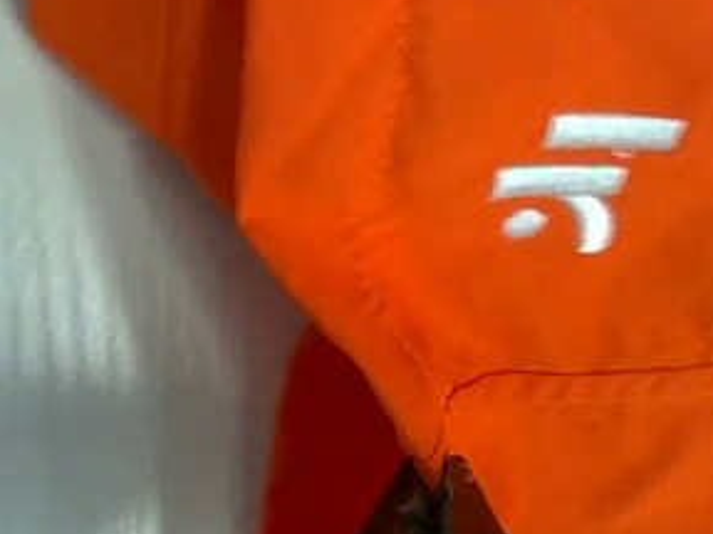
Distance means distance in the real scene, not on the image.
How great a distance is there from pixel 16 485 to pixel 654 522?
0.135 m

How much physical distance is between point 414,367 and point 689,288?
0.069 meters

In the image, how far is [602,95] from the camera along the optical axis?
17.2cm

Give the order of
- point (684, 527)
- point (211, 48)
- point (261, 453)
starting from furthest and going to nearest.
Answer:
point (684, 527)
point (261, 453)
point (211, 48)

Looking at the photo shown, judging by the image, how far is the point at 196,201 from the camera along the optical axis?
155 mm

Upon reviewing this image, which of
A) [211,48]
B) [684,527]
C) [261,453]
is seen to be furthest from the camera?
[684,527]

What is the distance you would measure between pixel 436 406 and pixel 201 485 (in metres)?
0.042

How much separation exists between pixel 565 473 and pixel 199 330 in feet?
0.262

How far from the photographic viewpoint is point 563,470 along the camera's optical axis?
0.188 m

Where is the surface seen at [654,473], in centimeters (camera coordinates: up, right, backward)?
(-4.5, 6.5, -20.2)

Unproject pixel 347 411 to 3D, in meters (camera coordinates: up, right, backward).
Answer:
(-0.025, -0.001, -0.167)

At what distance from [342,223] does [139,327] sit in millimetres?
35

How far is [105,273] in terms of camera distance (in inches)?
5.80

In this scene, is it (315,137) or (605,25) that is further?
(605,25)

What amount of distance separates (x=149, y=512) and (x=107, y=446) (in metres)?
0.014

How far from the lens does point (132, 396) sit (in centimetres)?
15.1

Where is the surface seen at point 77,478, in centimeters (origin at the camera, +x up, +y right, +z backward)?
(-3.2, -4.1, -14.6)

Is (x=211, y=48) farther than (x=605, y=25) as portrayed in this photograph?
No

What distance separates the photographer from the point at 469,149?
16.0 centimetres

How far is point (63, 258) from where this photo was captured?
0.143 m

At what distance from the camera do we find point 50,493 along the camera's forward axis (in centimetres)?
14.3

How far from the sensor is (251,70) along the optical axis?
5.29 inches

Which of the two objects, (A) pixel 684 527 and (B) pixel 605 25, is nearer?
(B) pixel 605 25
